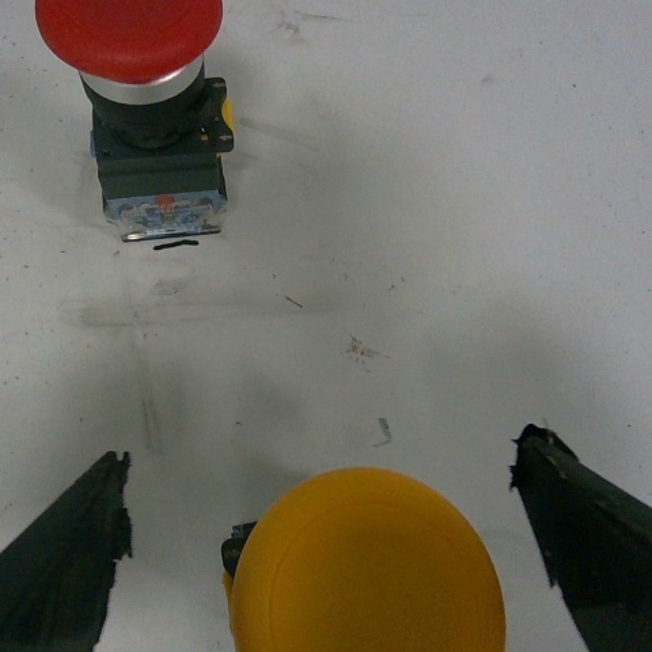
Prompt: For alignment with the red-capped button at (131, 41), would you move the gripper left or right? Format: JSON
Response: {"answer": "left"}

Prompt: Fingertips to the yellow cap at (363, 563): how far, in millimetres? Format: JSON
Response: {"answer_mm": 28}

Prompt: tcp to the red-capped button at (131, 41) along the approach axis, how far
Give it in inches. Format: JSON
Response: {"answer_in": 2.0}

